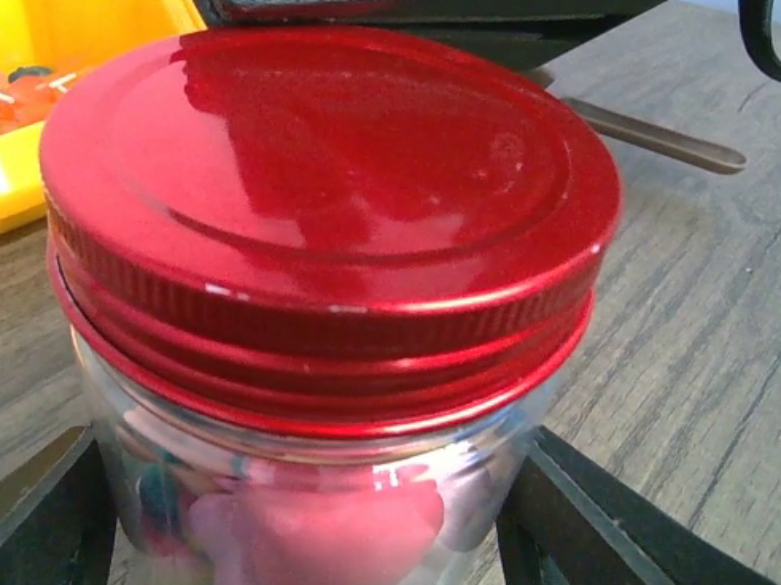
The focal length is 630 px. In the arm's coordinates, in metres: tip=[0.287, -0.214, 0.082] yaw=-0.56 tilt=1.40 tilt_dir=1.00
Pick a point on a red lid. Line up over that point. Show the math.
Red lid: pixel (334, 231)
Where the gripper would land: (304, 462)
Offset right in the picture ≈ 0.000 m
Offset up in the picture ≈ -0.014 m, after correcting for the viewing angle (in raw pixels, the point is above the landing spot)
Picture right, in the arm's axes = (cos(yaw), sin(yaw)) = (cos(-0.56), sin(-0.56)) = (0.847, -0.531)
Picture up, in the arm's axes = (-sin(yaw), cos(yaw)) = (0.531, 0.847)
Move = offset right * picture right + offset up * picture up = 0.000 * (0.847, -0.531) + (-0.014) * (0.531, 0.847) = (-0.007, -0.012) m
Goal = tip + move = (0.287, -0.214) + (-0.007, -0.012) = (0.280, -0.226) m
Length of the move = sqrt((-0.007)^2 + (-0.012)^2) = 0.014 m
Lined up to begin with (within 0.02 m)? 0.014 < 0.02, so yes
